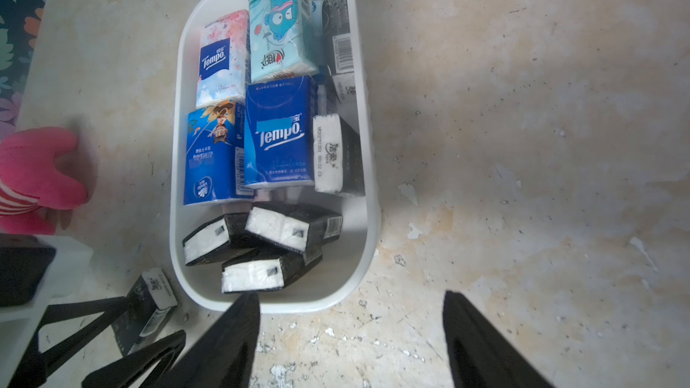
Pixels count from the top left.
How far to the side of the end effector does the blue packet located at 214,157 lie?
3.8 inches to the left
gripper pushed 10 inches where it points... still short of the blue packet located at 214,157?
No
